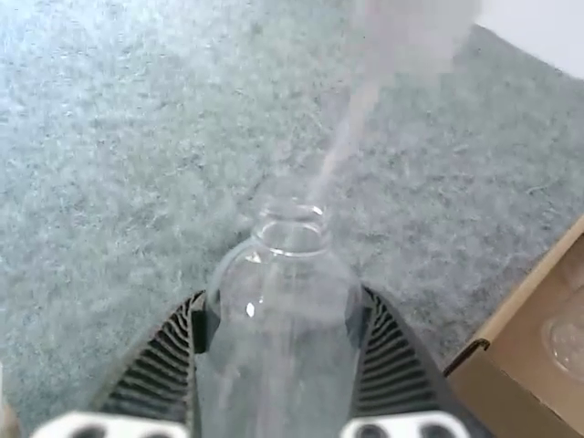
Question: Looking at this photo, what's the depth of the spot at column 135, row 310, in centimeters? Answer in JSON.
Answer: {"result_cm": 21.1}

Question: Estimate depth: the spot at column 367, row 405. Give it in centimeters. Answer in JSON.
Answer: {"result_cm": 8.4}

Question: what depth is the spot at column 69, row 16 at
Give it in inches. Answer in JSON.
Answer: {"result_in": 14.1}

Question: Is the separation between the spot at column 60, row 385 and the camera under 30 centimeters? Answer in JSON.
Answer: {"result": true}

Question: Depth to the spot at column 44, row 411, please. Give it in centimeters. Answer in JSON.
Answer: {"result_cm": 18.3}

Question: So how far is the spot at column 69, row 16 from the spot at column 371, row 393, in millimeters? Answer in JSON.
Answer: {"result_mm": 407}

